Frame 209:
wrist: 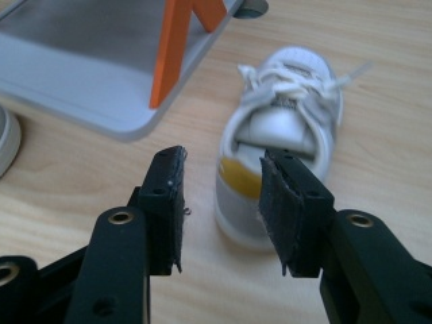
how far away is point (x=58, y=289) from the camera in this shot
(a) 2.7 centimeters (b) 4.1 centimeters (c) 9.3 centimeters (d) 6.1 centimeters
d
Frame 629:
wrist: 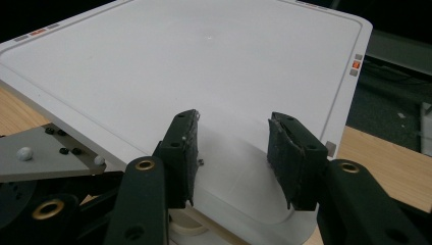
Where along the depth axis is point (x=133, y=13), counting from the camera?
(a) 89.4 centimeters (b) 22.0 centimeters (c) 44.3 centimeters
b
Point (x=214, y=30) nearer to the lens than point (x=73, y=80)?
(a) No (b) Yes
a
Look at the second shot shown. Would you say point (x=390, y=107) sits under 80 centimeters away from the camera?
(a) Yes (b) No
b
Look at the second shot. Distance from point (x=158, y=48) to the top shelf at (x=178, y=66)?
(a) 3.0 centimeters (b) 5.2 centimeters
a
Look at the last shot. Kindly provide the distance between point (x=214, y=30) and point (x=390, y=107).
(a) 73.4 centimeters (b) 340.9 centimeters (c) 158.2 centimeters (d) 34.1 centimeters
c
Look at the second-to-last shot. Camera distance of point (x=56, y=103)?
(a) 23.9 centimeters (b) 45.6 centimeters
a
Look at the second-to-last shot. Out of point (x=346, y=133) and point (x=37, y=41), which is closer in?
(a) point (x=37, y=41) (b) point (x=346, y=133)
b
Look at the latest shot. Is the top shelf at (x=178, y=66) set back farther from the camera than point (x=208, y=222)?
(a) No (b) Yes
b
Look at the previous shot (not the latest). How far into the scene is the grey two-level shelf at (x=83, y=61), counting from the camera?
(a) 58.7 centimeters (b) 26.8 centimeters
b
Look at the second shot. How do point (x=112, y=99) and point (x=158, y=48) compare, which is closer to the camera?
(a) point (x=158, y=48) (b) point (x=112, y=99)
b
